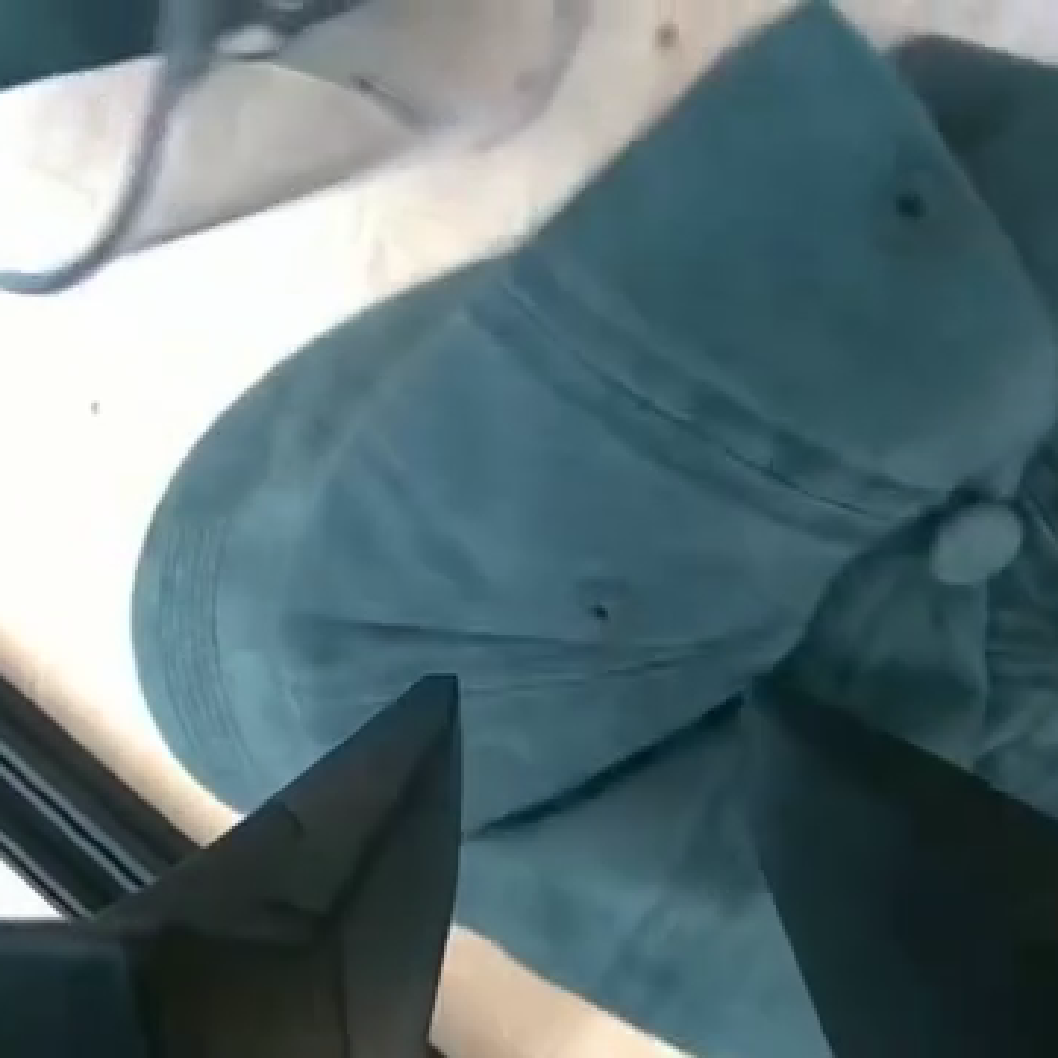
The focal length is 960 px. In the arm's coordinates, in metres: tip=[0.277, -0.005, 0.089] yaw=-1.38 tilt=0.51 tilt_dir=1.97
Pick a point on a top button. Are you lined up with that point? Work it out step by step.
Top button: pixel (977, 533)
Spot straight below the gripper: (634, 644)
Error right in the picture: about 0.036 m
Error up in the picture: about 0.011 m
Picture right, in the arm's axes = (cos(yaw), sin(yaw)) = (cos(-1.38), sin(-1.38)) = (0.190, -0.982)
Picture up, in the arm's axes = (-sin(yaw), cos(yaw)) = (0.982, 0.190)
Move = error right * picture right + error up * picture up = 0.036 * (0.190, -0.982) + 0.011 * (0.982, 0.190) = (0.018, -0.033) m
New position = tip + move = (0.277, -0.005) + (0.018, -0.033) = (0.295, -0.038) m
Distance to move = sqrt(0.018^2 + (-0.033)^2) = 0.038 m
Lined up (within 0.02 m)? 0.038 >= 0.02, so no
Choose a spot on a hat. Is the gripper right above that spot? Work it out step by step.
Hat: pixel (545, 489)
Spot straight below the gripper: (634, 644)
Error right in the picture: about -0.014 m
Error up in the picture: about 0.019 m
Picture right, in the arm's axes = (cos(yaw), sin(yaw)) = (cos(-1.38), sin(-1.38)) = (0.190, -0.982)
Picture up, in the arm's axes = (-sin(yaw), cos(yaw)) = (0.982, 0.190)
Move = error right * picture right + error up * picture up = -0.014 * (0.190, -0.982) + 0.019 * (0.982, 0.190) = (0.016, 0.017) m
New position = tip + move = (0.277, -0.005) + (0.016, 0.017) = (0.293, 0.012) m
Distance to move = sqrt(0.016^2 + 0.017^2) = 0.023 m
Lined up (within 0.02 m)? 0.023 >= 0.02, so no
